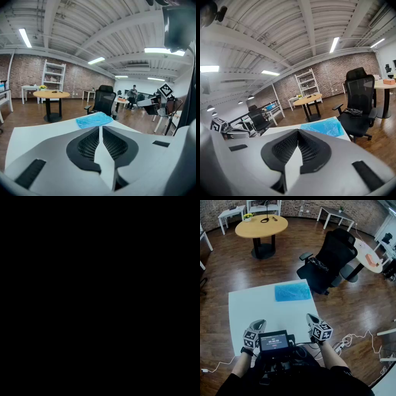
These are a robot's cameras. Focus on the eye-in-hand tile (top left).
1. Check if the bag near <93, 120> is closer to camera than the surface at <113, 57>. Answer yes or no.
yes
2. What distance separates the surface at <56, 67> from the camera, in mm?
roughly 2622 mm
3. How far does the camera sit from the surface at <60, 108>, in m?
roughly 1.584 m
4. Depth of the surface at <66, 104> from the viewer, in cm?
roughly 275.6 cm
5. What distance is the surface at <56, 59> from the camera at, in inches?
roughly 99.1 in
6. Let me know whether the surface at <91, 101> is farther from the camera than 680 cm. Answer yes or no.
no
